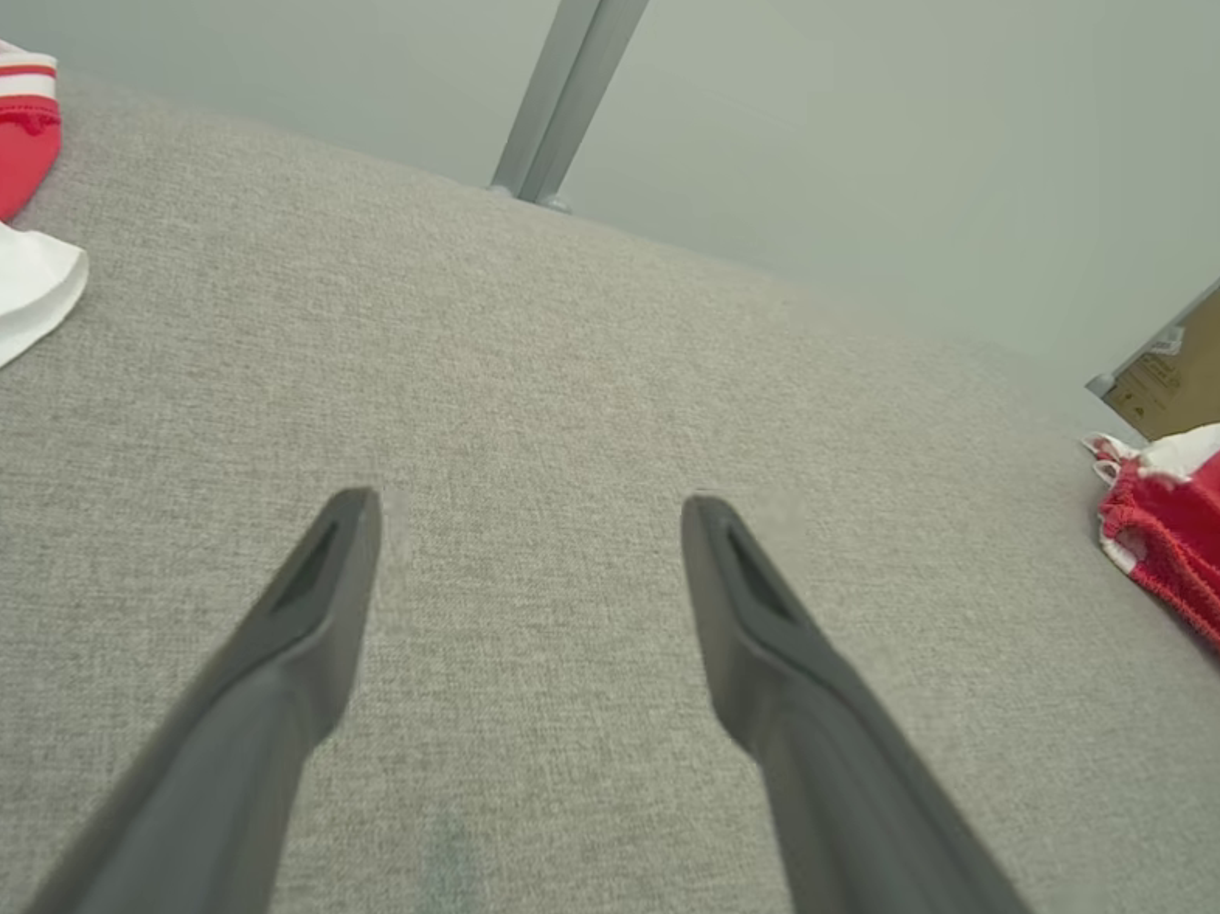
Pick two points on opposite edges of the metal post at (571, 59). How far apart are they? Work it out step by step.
Real size ≈ 6.4 cm
Opposite edges: (542, 46), (611, 79)
Apparent size = sqrt((611 - 542)^2 + (79 - 46)^2) = 76 px
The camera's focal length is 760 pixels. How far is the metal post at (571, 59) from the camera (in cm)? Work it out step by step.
Distance = focal length * real size / apparent size = 760 * 6.4 / 76 = 64.0 cm
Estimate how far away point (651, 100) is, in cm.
63.8
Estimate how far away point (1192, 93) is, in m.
0.692
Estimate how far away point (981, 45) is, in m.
0.636
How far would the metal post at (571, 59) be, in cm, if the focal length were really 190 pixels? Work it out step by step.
Distance = focal length * real size / apparent size = 190 * 6.4 / 76 = 16.0 cm
